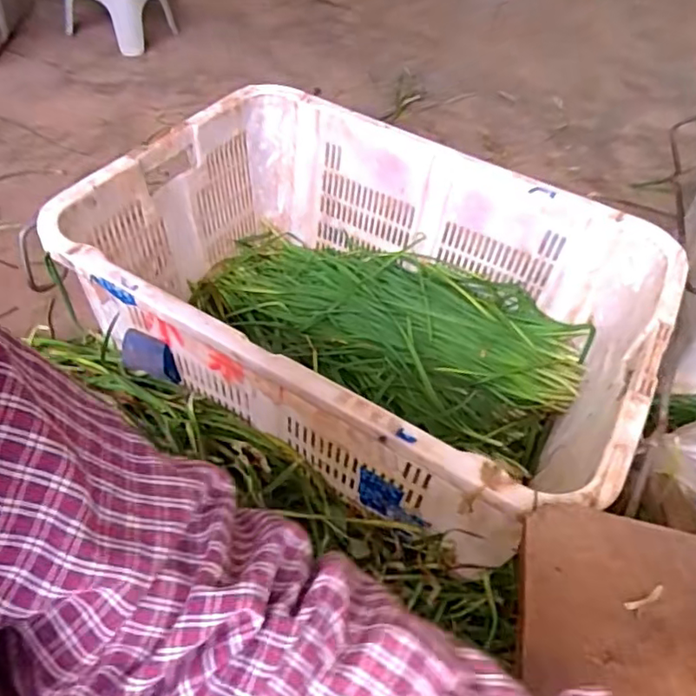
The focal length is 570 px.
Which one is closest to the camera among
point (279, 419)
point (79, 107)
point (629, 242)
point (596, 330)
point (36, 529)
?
point (36, 529)

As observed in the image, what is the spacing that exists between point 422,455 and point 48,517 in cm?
34.6

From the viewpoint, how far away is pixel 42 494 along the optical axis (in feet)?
0.676

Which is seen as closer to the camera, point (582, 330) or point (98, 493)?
point (98, 493)

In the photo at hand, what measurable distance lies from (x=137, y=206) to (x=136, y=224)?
30mm

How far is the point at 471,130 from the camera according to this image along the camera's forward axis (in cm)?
158.5

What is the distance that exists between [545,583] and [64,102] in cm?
150.1

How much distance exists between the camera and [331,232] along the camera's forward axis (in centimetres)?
100.9

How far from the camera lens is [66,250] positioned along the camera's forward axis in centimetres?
61.1

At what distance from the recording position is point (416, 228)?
0.913m

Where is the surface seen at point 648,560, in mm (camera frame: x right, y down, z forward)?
(224, 158, 434)

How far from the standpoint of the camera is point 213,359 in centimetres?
63.3

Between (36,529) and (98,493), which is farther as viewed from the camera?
(98,493)

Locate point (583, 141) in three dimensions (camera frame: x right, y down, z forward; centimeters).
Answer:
(63.9, -56.0, 156.5)

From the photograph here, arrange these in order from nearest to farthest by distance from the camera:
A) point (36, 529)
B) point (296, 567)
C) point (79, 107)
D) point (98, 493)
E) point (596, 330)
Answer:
point (36, 529)
point (98, 493)
point (296, 567)
point (596, 330)
point (79, 107)

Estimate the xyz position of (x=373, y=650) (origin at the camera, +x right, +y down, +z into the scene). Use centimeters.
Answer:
(1.1, 12.5, 23.9)

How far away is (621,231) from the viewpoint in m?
0.750

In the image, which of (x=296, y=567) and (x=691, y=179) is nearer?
(x=296, y=567)

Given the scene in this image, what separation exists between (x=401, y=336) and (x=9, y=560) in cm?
68.8

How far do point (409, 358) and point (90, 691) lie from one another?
663 millimetres

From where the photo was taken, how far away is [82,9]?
157.0 cm

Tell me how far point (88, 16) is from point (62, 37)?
0.309 feet

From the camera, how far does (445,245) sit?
0.906 m
